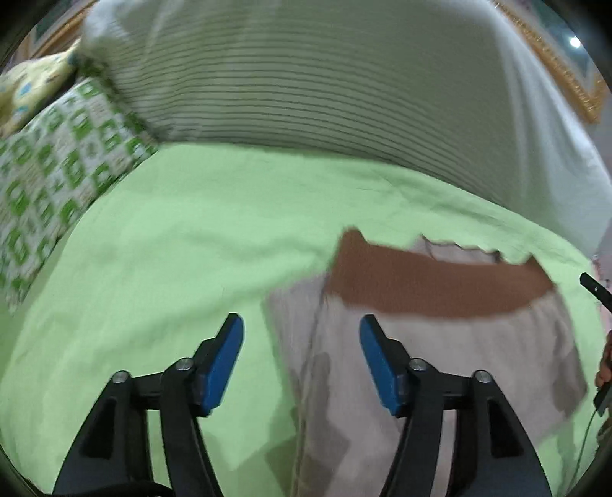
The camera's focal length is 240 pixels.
<question>How far is the spot at pixel (264, 301) from where the picture was taken (centimeters)?</question>
<answer>around 19.3 cm</answer>
<question>How far is the spot at pixel (275, 392) from where the picture was taken (centimeters)?</question>
<answer>around 15.5 cm</answer>
<question>How far is the spot at pixel (370, 165) from where the picture was taken (centimeters)?</question>
<answer>around 28.0 cm</answer>
<question>How far is the spot at pixel (221, 283) from where the picture was taken (centimeters)?</question>
<answer>around 19.6 cm</answer>
<question>How far is the spot at pixel (289, 452) from where the picture was taken (centimeters)?</question>
<answer>around 12.8 cm</answer>
<question>How far is the spot at pixel (402, 161) from where the picture was taken (centimeters)?</question>
<answer>around 27.9 cm</answer>
<question>How far is the spot at pixel (289, 452) located from the spot at pixel (264, 301) (centimeters)?</question>
<answer>around 12.5 cm</answer>
